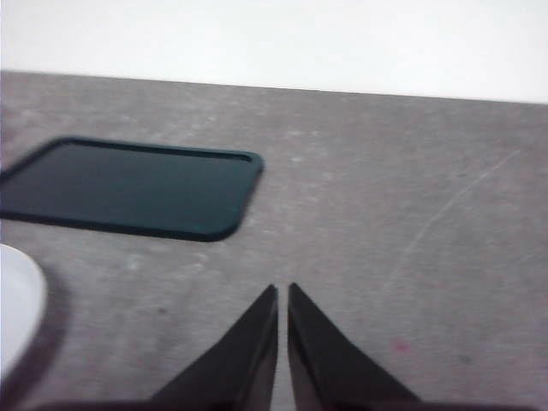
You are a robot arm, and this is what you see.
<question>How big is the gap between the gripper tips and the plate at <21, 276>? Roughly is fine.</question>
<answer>244 mm</answer>
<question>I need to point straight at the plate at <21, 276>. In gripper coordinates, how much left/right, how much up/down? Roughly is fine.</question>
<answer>187 mm left; 77 mm down</answer>
